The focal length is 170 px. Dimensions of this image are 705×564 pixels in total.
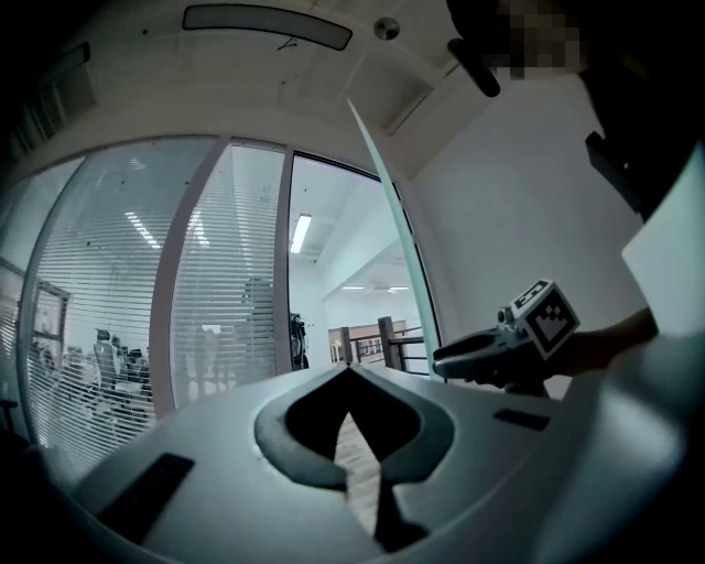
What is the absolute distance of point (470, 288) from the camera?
922mm

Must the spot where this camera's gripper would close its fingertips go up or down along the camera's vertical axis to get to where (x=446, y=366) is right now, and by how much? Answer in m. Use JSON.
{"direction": "down", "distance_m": 0.059}

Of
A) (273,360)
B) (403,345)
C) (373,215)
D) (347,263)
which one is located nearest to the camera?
(273,360)

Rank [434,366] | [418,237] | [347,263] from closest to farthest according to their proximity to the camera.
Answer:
1. [434,366]
2. [418,237]
3. [347,263]

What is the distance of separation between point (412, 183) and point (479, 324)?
1259mm

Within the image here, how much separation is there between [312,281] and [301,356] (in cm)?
356.8

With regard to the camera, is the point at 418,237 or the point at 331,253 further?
the point at 331,253

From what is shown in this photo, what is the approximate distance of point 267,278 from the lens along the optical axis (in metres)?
0.627

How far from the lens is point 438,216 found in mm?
1103

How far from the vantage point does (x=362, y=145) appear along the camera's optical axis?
136.0cm

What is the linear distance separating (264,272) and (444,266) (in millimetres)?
1112

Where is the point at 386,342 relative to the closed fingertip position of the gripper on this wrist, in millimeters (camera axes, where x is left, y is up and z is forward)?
(-464, -760, 1987)

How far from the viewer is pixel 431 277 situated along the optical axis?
3.485ft

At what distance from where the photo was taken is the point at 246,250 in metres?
0.620

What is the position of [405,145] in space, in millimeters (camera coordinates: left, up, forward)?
(-712, 1729, 1731)

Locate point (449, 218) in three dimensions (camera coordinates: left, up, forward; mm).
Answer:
(-701, 437, 1030)

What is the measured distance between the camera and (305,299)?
14.539 feet

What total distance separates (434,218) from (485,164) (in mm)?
515

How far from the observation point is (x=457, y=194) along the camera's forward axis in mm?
952

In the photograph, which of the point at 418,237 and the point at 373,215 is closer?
the point at 418,237

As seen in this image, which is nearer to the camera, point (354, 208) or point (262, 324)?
point (262, 324)

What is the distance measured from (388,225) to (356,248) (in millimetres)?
815

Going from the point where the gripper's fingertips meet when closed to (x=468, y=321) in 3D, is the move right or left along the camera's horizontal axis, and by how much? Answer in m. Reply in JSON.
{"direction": "right", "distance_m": 0.756}

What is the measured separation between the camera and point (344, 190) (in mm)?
2948

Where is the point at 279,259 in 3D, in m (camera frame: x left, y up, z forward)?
(0.296, 0.089, 0.659)

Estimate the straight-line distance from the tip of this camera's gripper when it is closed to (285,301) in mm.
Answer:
563

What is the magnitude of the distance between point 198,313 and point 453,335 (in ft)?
4.384
